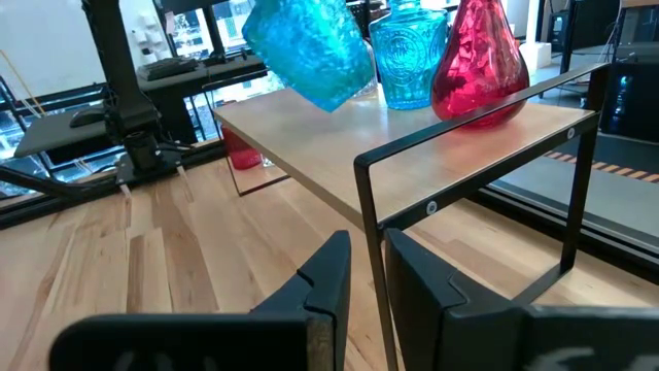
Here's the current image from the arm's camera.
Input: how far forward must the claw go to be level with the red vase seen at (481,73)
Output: 14.4 centimetres
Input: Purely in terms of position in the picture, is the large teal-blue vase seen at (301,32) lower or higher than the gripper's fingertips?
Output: higher
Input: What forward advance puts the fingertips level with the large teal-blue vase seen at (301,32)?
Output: 17.4 centimetres
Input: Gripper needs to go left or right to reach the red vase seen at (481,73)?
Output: right
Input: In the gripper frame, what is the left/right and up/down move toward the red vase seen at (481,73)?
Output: 8.8 centimetres to the right and 4.7 centimetres up
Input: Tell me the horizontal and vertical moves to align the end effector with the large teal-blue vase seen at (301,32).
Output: 3.7 centimetres to the left and 7.5 centimetres up
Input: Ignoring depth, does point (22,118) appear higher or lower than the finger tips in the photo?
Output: higher
